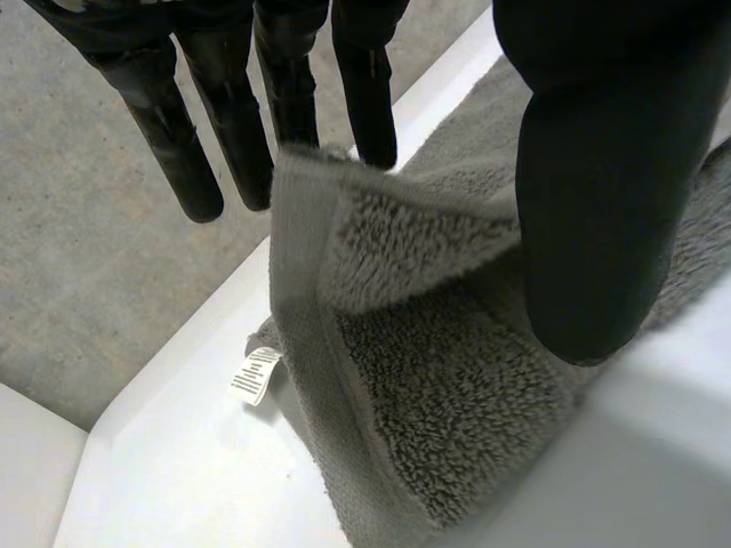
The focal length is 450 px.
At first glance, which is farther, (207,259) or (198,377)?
(207,259)

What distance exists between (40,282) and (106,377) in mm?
142

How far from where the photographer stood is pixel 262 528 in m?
0.216

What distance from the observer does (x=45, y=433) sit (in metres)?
0.496

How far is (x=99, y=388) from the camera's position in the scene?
57.4cm

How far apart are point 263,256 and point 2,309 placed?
305 mm

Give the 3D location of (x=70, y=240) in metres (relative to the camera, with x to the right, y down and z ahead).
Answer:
(-0.357, -0.045, 0.535)

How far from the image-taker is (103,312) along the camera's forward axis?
0.562 m

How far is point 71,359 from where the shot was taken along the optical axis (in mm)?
556

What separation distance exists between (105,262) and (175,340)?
12.9 cm

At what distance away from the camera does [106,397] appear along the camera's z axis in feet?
1.896

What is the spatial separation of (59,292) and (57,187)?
0.126 meters

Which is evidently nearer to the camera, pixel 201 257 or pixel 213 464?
pixel 213 464

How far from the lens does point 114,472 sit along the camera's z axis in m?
0.389

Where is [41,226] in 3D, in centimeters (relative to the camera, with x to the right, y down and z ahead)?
(-38.1, -6.0, 52.1)

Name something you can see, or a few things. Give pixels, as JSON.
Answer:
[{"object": "small white label", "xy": [254, 377]}]

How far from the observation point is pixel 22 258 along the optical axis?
20.42 inches
